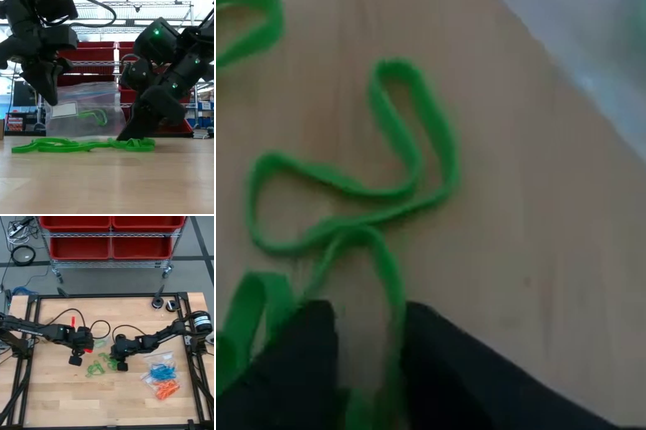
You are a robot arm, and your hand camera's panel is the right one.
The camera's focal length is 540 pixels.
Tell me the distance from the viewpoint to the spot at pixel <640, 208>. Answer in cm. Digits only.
13.5

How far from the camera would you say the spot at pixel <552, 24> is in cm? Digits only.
15.5

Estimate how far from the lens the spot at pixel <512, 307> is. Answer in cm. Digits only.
11.8

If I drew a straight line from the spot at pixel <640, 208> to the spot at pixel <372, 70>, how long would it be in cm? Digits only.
7.0

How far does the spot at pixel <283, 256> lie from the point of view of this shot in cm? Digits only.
11.0

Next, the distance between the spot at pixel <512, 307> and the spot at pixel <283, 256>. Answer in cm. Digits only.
4.9

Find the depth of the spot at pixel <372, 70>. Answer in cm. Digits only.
13.5

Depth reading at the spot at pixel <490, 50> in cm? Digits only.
14.7

